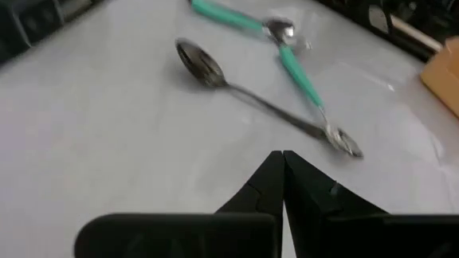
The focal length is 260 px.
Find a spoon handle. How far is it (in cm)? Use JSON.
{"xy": [312, 130], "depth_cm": 31.8}
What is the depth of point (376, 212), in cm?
5.7
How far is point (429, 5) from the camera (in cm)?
254.5
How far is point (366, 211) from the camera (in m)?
0.06
